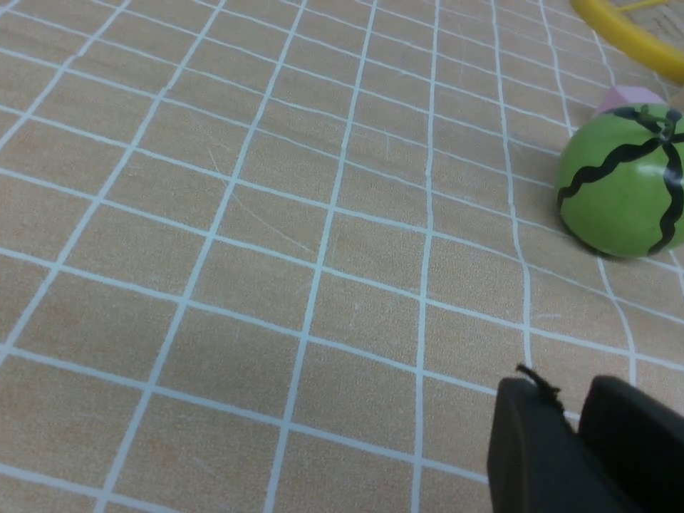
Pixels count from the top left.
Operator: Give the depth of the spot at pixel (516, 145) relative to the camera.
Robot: 39.6 centimeters
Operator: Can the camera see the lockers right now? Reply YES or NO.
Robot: NO
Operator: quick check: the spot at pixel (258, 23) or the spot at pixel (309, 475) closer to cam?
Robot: The spot at pixel (309, 475)
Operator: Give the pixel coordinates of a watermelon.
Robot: (638, 180)
